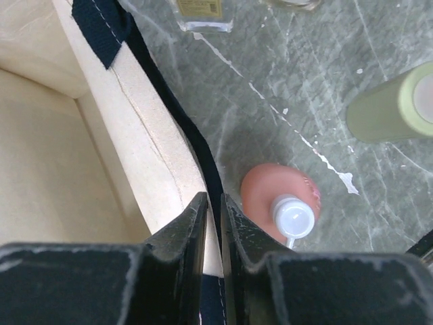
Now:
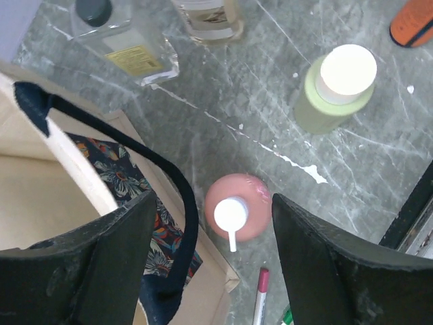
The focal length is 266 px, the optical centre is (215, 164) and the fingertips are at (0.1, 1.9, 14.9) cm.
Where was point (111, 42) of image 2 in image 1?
out of view
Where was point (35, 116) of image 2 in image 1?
[105, 35]
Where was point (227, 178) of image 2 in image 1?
[277, 170]
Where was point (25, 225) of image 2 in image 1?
[26, 169]
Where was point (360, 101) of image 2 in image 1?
out of view
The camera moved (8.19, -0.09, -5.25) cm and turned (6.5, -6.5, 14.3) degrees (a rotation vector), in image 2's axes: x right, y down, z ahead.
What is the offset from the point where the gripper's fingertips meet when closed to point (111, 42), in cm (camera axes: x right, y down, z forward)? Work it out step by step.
Same point in image 1: out of view, so can't triangulate
Depth: about 30.5 cm
Right of the camera: about -12.1 cm
Down from the camera: about -14.1 cm
From the fingertips = (right, down, depth) - fingertips = (-12.1, -14.1, 30.5) - (0.1, 1.9, 14.9) = (-12.2, -16.0, 15.6) cm
If I closed now, would that point be between the fingertips? no
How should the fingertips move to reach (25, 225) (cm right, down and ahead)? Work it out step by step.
Same point in image 1: (26, 169)
Lens distortion: small
Corrected for the turn = (26, 169) rotated by (-6.5, 6.5, -14.3) degrees = (75, 238)
Disparity in x = 75 - 25 = 50 px
Pixels from centre = 75 - 215 = -140 px
Depth = (focal length * move right - pixels from centre * move ahead) / disparity = (266 * 8.19 - (-140) * (-5.25)) / 50 = (2178.54 - 735) / 50 = 1443.54 / 50 = 28.9 cm
Right of the camera: about -21.0 cm
Down from the camera: about 6.8 cm
From the fingertips = (right, down, depth) - fingertips = (-21.0, 6.8, 28.9) - (0.1, 1.9, 14.9) = (-21.1, 4.9, 14.0) cm
If I closed now, would that point be between the fingertips? no
